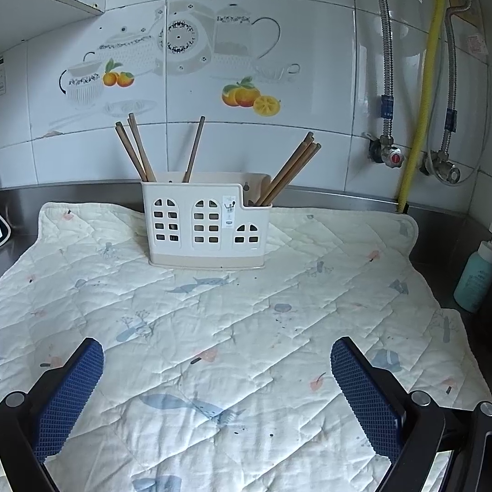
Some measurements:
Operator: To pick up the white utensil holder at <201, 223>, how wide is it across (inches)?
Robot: Roughly 7.4 inches
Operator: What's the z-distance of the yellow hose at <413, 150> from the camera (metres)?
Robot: Roughly 0.396 metres
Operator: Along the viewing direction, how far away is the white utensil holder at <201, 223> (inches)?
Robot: Roughly 16.5 inches
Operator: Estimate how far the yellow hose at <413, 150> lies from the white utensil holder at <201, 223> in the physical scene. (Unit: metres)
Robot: Roughly 0.411 metres
